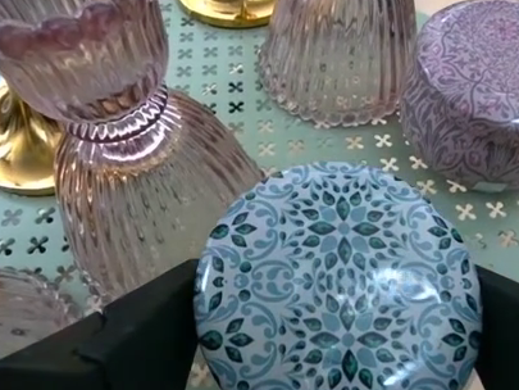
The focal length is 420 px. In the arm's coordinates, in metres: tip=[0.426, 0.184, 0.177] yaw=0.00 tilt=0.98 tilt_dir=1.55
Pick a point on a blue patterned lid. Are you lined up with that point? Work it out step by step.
Blue patterned lid: pixel (340, 309)
Going straight down, the gripper lands at: (330, 278)
Error right in the picture ≈ -0.001 m
Error up in the picture ≈ -0.018 m
Picture right, in the arm's axes = (cos(yaw), sin(yaw)) = (cos(0.00), sin(0.00)) = (1.000, 0.000)
Picture up, in the arm's axes = (-sin(yaw), cos(yaw)) = (0.000, 1.000)
Move = error right × picture right + error up × picture up = -0.001 × (1.000, 0.000) + (-0.018) × (0.000, 1.000) = (-0.001, -0.018) m
Goal = tip + move = (0.426, 0.184) + (-0.001, -0.018) = (0.425, 0.166) m
Length of the move = √((-0.001)² + (-0.018)²) = 0.018 m
Lined up (within 0.02 m)? 0.018 < 0.02, so yes
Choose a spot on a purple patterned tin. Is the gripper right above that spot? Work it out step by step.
Purple patterned tin: pixel (513, 87)
Going straight down, the gripper lands at: (330, 278)
Error right in the picture ≈ 0.051 m
Error up in the picture ≈ 0.045 m
Picture right, in the arm's axes = (cos(yaw), sin(yaw)) = (cos(0.00), sin(0.00)) = (1.000, 0.000)
Picture up, in the arm's axes = (-sin(yaw), cos(yaw)) = (0.000, 1.000)
Move = error right × picture right + error up × picture up = 0.051 × (1.000, 0.000) + 0.045 × (0.000, 1.000) = (0.051, 0.045) m
Goal = tip + move = (0.426, 0.184) + (0.051, 0.045) = (0.477, 0.229) m
Length of the move = √(0.051² + 0.045²) = 0.068 m
Lined up (within 0.02 m)? 0.068 ≥ 0.02, so no
